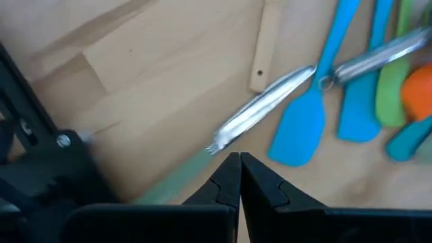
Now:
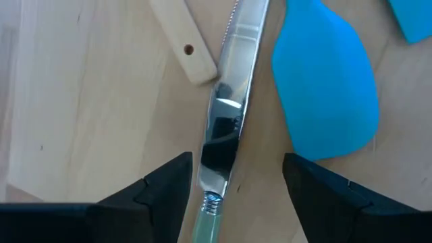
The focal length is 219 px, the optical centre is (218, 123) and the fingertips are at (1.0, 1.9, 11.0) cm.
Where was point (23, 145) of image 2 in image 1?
[119, 41]
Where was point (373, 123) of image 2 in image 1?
[306, 159]
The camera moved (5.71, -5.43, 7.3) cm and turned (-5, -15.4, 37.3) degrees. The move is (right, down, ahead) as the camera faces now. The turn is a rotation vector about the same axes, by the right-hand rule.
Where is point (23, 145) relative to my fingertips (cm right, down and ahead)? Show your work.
Match in image 1: (119, 41)
Lens distortion: small
With the camera's turn undone = (119, 41) rotated by (5, 15.4, -37.3) degrees = (147, 84)
Disparity in x = 147 - 23 = 124 px
Pixels from centre = 147 - 218 = -71 px
Depth = (focal length * move right - pixels from centre * move ahead) / disparity = (219 * 5.71 - (-71) * 7.3) / 124 = (1250.49 - (-518.3)) / 124 = 1768.79 / 124 = 14.3 cm
Right of the camera = (x - centre x) * depth / focal length = (23 - 218) * 14.3 / 219 = -12.7 cm
Down from the camera = (y - centre y) * depth / focal length = (145 - 123) * 14.3 / 219 = 1.4 cm
Offset = (right, down, depth) - fingertips = (-12.7, 1.4, 14.3) - (1.0, 1.9, 11.0) = (-13.7, -0.5, 3.3) cm
Would closing now pinch that exact spot? no
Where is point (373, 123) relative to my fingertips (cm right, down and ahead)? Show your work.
Match in image 1: (306, 159)
Lens distortion: small
With the camera's turn undone = (306, 159) rotated by (5, 15.4, -37.3) degrees = (379, 54)
Disparity in y = 54 - 123 = -69 px
Pixels from centre = 54 - 123 = -69 px
Depth = (focal length * move down - pixels from centre * move ahead) / disparity = (219 * (-5.43) - (-69) * 7.3) / (-69) = (-1189.17 - (-503.7)) / (-69) = -685.47 / (-69) = 9.9 cm
Right of the camera = (x - centre x) * depth / focal length = (373 - 218) * 9.9 / 219 = 7.0 cm
Down from the camera = (y - centre y) * depth / focal length = (123 - 123) * 9.9 / 219 = 0.0 cm
Offset = (right, down, depth) - fingertips = (7.0, 0.0, 9.9) - (1.0, 1.9, 11.0) = (6.0, -1.9, -1.1) cm
Would closing now pinch that exact spot? no
